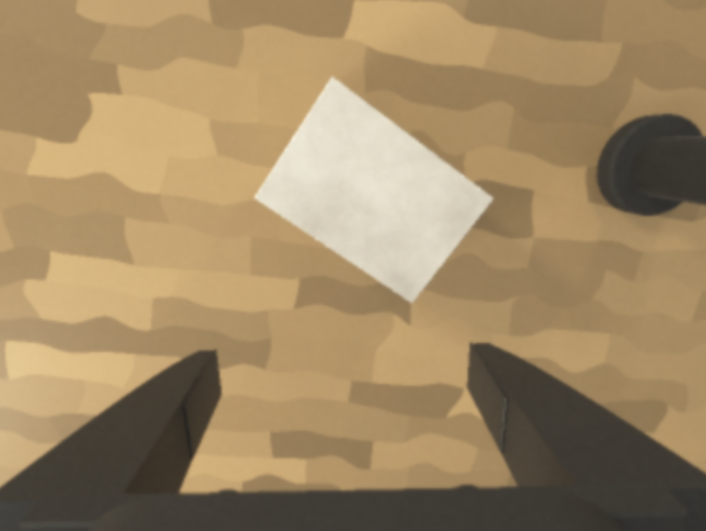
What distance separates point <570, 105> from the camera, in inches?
Roughly 16.0 in.
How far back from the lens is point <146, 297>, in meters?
Roughly 0.417 m.
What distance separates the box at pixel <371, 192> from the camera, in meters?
Roughly 0.318 m.
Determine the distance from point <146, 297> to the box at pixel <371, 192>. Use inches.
Roughly 9.9 in.
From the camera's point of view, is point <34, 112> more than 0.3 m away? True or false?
True.
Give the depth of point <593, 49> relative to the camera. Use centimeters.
Roughly 39.5 cm.
